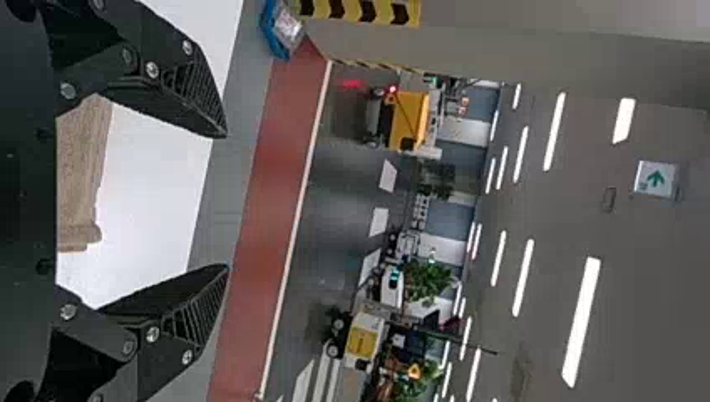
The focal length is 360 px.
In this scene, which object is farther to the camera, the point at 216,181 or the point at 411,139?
the point at 411,139

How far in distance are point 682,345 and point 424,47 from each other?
241.3cm

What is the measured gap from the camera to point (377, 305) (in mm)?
6513

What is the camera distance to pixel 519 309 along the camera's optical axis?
573.7 centimetres

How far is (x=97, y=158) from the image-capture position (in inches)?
12.88

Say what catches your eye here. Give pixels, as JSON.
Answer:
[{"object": "towel", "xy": [81, 171]}]

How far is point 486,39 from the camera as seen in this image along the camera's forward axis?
205.7cm

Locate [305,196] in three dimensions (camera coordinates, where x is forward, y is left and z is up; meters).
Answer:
(3.289, 0.495, 0.024)

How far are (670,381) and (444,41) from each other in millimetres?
2488

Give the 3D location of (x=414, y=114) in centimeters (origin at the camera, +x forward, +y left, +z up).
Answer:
(454.3, -67.4, 105.8)

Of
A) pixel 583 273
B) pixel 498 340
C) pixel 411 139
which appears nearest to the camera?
pixel 583 273

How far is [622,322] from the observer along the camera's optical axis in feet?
9.330

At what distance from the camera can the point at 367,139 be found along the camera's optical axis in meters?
4.844

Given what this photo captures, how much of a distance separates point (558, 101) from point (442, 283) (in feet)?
16.729

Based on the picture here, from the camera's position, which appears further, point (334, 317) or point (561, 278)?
point (334, 317)

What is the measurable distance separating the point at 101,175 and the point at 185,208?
0.124m

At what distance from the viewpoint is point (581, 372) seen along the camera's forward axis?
3286 millimetres

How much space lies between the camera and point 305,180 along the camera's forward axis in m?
3.200
